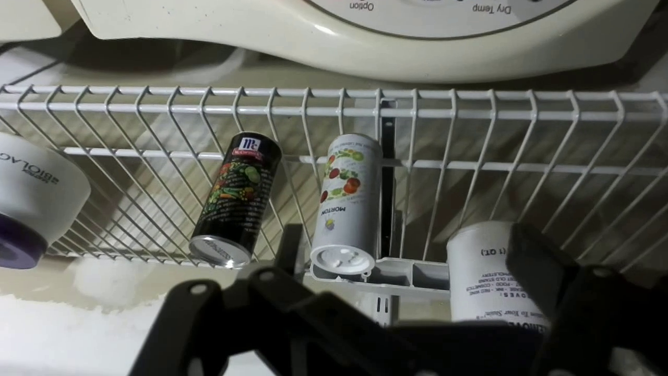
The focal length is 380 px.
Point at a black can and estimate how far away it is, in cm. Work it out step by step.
Location: (237, 198)
Edges: (215, 265), (259, 133)
Size in the image = √((259 - 215)² + (265 - 133)²) = 139 px
Physical size ≈ 9.8 cm
Distance from the camera = focal length · physical size / size in the image = 380 · 9.8 / 139 = 26.8 cm
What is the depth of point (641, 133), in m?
0.251
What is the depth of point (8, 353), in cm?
52.0
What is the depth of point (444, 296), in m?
0.446
